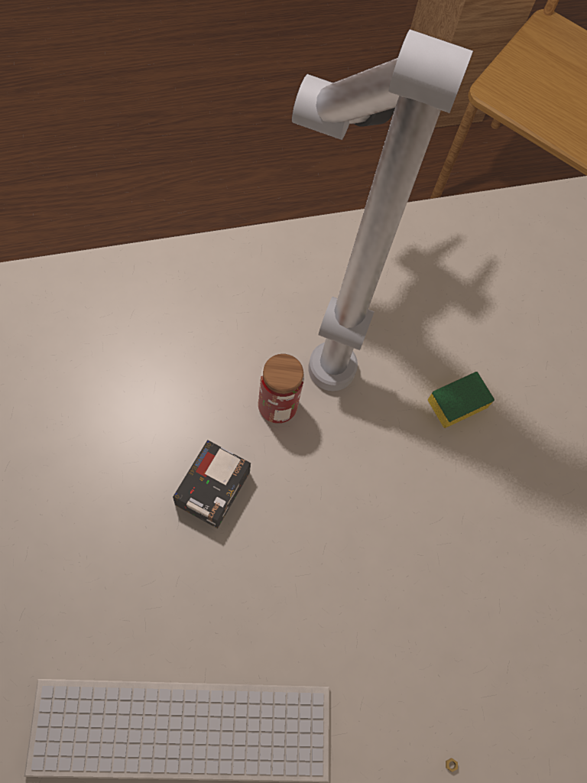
Question: Please report the distance between the lens and the box at 212,483.
1) 96 in 2) 48 in
Answer: 2)

Question: Give me the depth of the jar at 280,388.
1) 47 in 2) 119 in 3) 75 in 4) 30 in
Answer: 1)

Question: From the camera's point of view, is the sponge at 460,399 or the keyboard at 179,731 farther away?
1) the sponge 2) the keyboard
Answer: 1)

Question: Depth estimate for the point at 124,698, please.
1) 45 in 2) 82 in 3) 25 in
Answer: 1)

Question: The point at 360,560 is how far from the camera?
1) 78 in 2) 50 in 3) 123 in
Answer: 2)

Question: what depth is the point at 441,120 at
1) 68 in 2) 100 in 3) 47 in 4) 32 in
Answer: 2)

